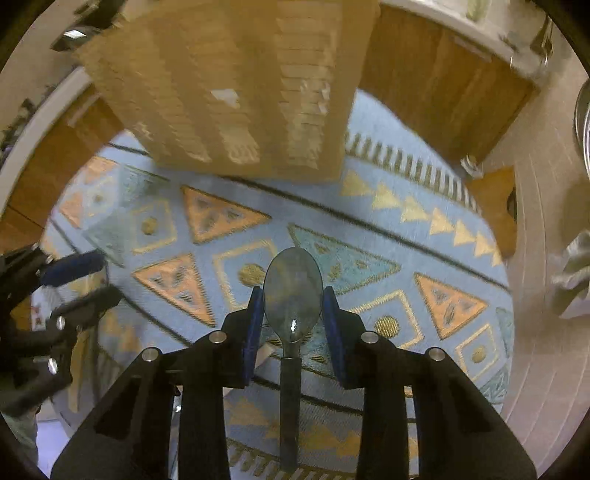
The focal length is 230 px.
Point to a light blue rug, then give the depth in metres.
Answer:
[368, 236], 0.166 metres

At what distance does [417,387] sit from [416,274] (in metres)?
0.11

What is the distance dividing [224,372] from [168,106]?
0.501ft

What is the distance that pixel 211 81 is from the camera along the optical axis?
0.09 meters

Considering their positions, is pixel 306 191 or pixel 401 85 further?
pixel 401 85

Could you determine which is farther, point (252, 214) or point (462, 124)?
point (462, 124)

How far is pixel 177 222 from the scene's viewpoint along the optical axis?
0.17 metres

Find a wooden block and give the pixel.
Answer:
(494, 206)

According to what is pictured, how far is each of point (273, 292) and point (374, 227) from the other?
9.3cm

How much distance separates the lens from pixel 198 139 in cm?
14.6

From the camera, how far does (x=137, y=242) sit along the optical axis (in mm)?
167

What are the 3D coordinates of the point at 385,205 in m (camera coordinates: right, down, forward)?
(0.074, -0.029, 0.174)

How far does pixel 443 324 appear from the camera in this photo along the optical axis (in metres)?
0.14

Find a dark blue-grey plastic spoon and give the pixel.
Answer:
(293, 295)

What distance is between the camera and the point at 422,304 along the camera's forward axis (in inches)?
5.84

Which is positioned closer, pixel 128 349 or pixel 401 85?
pixel 128 349

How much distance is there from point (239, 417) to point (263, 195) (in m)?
0.17

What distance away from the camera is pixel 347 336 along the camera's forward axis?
0.08 meters

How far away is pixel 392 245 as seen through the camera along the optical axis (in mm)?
163

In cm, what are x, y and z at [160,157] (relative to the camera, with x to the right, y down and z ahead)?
(-12.7, -7.9, 17.7)
